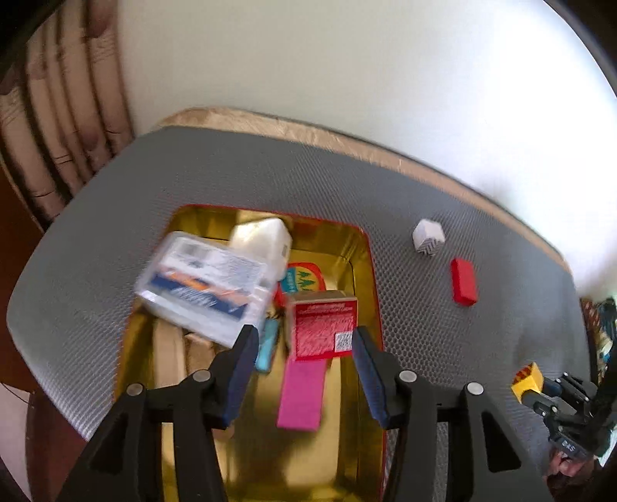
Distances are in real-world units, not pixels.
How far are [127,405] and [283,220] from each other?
0.193 metres

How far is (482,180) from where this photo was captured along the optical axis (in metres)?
0.404

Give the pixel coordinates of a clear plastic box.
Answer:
(204, 286)

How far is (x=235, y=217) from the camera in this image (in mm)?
218

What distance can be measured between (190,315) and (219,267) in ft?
0.135

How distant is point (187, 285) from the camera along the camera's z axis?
15.2 centimetres

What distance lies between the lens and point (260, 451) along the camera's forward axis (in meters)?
0.154

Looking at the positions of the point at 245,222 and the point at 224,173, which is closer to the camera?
the point at 245,222

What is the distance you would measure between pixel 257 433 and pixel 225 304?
11.9 cm

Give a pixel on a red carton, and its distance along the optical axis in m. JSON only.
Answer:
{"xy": [322, 328], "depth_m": 0.166}

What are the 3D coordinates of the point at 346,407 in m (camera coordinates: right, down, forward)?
(0.039, 0.129, 0.184)

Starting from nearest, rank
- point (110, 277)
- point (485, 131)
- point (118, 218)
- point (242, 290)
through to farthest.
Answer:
point (242, 290)
point (110, 277)
point (118, 218)
point (485, 131)

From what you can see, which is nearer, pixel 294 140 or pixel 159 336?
pixel 159 336

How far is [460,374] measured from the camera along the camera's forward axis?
0.711 ft

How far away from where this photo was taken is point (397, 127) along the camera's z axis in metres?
0.393

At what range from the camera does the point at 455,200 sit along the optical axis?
37.5 centimetres

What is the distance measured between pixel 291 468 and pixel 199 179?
0.364 meters

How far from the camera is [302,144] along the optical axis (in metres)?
0.377

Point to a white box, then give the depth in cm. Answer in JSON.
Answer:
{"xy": [262, 239], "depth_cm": 20.1}

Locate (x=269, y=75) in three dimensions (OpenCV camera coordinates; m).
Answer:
(-0.069, -0.389, 0.365)

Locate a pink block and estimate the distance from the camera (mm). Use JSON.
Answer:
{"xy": [301, 394], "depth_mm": 171}
